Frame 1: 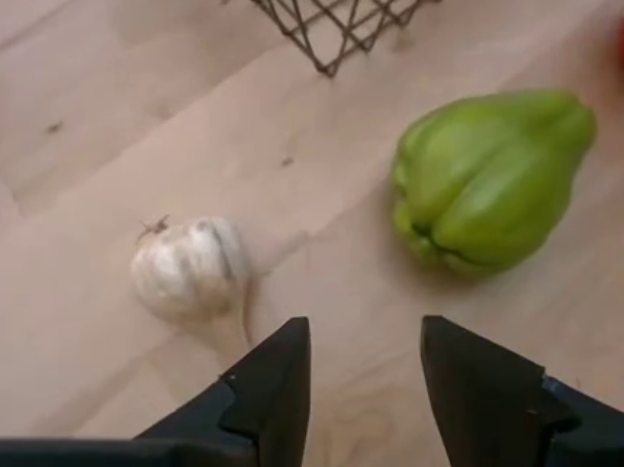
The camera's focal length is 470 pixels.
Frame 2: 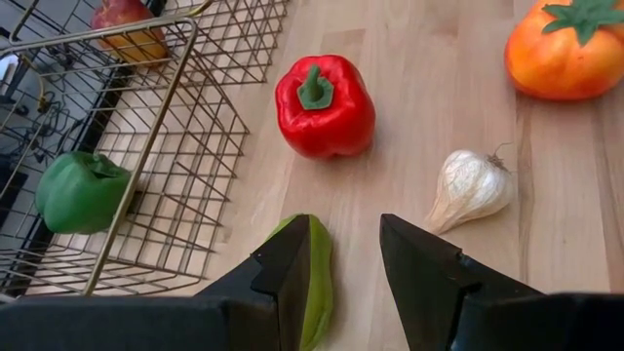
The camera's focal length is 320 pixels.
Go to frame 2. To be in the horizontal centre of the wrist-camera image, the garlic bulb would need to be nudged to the left.
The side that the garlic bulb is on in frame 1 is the left.
